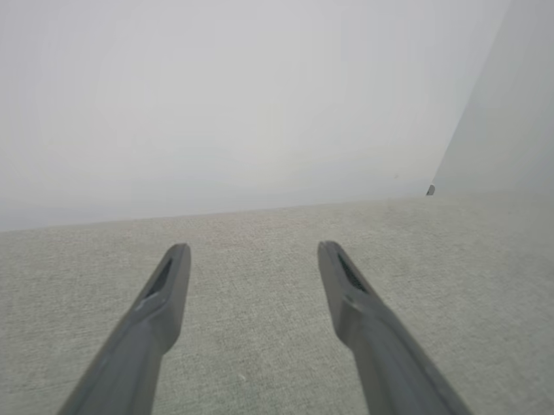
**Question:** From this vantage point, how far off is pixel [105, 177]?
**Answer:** roughly 16.6 in

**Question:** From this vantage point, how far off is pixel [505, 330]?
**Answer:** roughly 8.4 in

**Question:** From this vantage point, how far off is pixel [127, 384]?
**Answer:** roughly 2.4 in

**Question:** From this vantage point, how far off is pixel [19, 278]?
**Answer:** roughly 8.3 in

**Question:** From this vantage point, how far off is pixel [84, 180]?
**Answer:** roughly 16.1 in

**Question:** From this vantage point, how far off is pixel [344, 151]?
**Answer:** roughly 23.3 in

